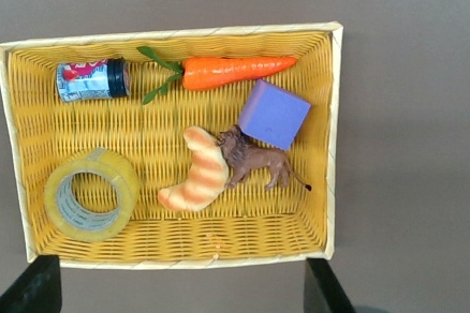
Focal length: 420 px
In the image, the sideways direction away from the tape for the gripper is right.
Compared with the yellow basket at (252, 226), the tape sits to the left in the photo.
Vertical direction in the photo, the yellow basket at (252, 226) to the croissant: up.
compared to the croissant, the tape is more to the left in this shot.
